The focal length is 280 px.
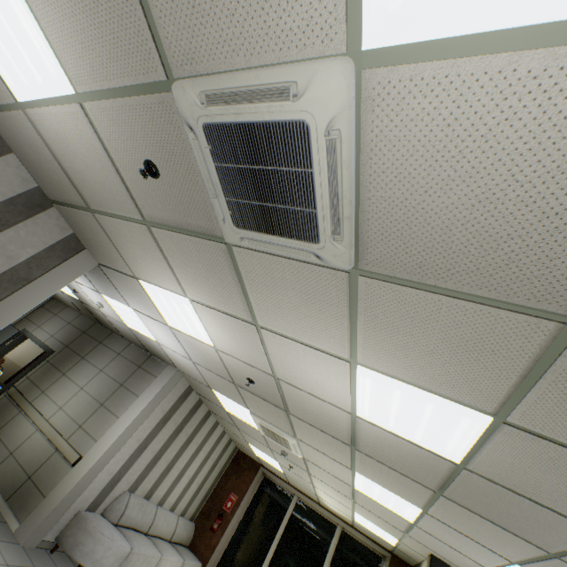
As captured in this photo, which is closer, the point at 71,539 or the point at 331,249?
the point at 331,249

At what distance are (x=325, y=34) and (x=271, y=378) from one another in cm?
334

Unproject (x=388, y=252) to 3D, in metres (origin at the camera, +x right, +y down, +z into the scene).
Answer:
(0.55, -0.16, 1.49)

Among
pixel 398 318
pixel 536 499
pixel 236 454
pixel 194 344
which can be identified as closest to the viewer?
pixel 398 318

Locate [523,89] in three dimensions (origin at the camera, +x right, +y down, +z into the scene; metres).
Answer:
(0.73, -0.59, 0.86)

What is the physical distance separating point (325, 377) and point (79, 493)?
524cm

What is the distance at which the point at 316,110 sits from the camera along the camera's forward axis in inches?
45.5

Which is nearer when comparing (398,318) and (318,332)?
(398,318)

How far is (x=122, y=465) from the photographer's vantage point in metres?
5.59

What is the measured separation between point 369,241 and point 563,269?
77cm

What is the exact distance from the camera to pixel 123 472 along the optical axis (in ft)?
18.6

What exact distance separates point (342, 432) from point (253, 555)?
23.1 feet

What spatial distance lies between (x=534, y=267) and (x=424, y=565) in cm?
728

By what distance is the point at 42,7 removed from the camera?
64.0 inches

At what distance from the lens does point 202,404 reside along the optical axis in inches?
287

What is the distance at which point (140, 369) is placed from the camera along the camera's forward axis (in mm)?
6395

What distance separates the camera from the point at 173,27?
130cm

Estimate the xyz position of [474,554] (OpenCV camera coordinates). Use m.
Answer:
(2.64, 3.75, 3.92)

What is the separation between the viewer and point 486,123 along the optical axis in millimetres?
956

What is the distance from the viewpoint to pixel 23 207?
3.40 meters

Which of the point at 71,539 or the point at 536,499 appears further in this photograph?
the point at 71,539

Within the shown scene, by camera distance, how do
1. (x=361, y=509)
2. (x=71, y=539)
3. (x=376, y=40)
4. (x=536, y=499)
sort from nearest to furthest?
(x=376, y=40) < (x=536, y=499) < (x=71, y=539) < (x=361, y=509)

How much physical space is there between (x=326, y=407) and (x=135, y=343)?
5.45 m
